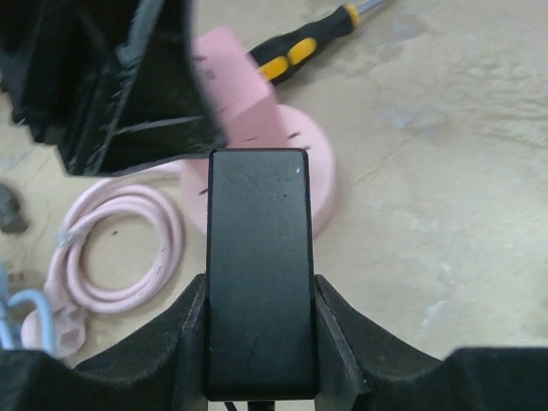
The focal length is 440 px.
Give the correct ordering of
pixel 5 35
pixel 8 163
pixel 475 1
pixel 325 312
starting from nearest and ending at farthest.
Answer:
1. pixel 325 312
2. pixel 5 35
3. pixel 475 1
4. pixel 8 163

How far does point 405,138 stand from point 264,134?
0.106m

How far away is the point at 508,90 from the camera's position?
293mm

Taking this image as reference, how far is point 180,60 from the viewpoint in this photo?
16.5cm

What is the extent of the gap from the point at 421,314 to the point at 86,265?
0.752ft

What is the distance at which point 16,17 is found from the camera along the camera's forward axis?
138mm

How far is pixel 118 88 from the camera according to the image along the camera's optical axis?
0.146 meters

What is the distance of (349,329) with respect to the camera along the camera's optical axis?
0.096 metres

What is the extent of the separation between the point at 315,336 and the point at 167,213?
0.711 ft

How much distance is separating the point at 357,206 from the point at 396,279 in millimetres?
53

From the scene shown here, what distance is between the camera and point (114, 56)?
0.474 feet

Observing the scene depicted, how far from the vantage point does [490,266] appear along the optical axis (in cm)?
25.6

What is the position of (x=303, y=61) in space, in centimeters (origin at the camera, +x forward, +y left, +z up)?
(31.9, -2.1, 10.4)

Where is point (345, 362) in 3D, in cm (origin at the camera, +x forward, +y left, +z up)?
(8.0, -1.3, -2.9)

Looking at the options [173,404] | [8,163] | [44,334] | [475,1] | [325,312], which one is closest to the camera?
[173,404]

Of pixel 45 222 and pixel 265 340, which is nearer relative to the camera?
pixel 265 340

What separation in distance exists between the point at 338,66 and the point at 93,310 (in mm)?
247

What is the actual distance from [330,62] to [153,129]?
0.188 meters

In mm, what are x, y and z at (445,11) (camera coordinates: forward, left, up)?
(326, -127, 144)

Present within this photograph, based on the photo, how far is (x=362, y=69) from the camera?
322 millimetres

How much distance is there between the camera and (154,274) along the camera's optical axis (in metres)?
0.293

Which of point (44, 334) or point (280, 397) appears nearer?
point (280, 397)

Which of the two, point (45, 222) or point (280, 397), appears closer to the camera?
point (280, 397)
